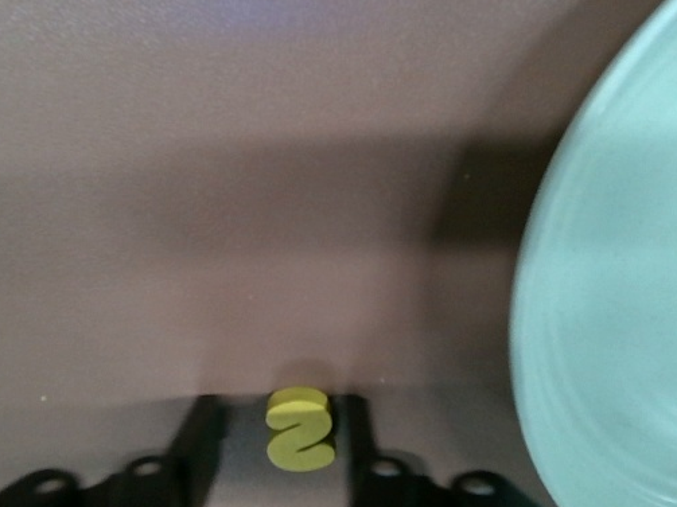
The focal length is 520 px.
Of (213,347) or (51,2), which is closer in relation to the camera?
(51,2)

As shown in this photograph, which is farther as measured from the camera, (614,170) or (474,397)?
(474,397)

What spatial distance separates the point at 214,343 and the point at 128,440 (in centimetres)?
4.3

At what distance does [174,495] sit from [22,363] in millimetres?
70

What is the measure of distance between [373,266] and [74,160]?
8.3 centimetres

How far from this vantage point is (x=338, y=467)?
0.164m

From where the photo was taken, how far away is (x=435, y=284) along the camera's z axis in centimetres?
14.5

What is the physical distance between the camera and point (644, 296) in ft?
0.476

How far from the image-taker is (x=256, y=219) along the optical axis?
0.137 meters

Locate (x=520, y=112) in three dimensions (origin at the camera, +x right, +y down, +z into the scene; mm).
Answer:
(46, -36, 132)

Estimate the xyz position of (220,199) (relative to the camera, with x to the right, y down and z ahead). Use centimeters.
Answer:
(-3.1, -1.4, 13.5)

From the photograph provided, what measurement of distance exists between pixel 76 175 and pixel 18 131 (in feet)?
0.057

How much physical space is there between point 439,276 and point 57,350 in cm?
11.0

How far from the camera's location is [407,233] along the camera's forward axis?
140mm

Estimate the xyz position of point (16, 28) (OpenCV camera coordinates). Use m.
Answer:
(-0.077, -0.054, 0.119)

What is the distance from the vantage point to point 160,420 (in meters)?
0.155

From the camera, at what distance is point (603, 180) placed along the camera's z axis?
0.132 meters

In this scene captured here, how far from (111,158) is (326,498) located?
0.122 m

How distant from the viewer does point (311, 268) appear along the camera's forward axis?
0.142 meters

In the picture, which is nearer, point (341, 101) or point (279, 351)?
point (341, 101)

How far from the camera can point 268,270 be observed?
5.59 inches
